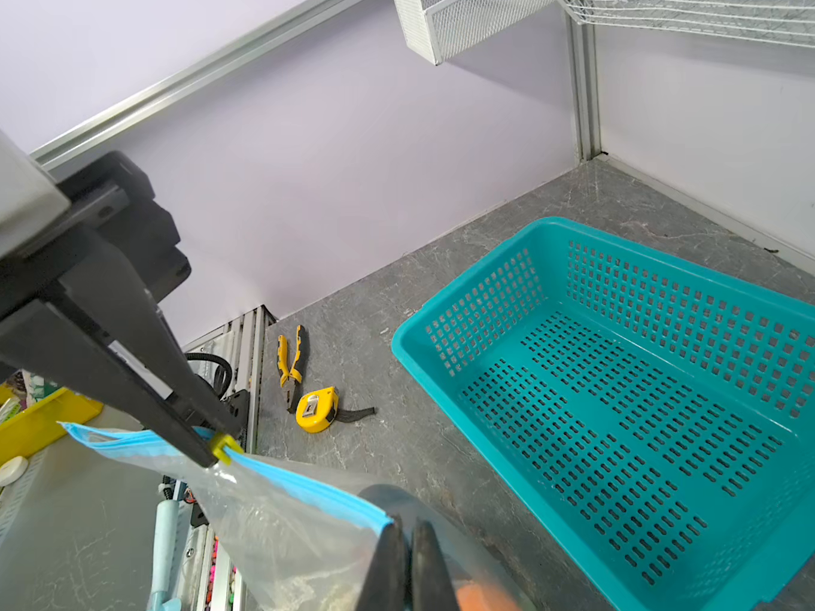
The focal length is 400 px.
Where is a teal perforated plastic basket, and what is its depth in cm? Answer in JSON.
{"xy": [683, 411], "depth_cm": 39.5}
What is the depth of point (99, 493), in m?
0.64
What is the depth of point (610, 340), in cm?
48.0
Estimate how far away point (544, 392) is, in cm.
46.6
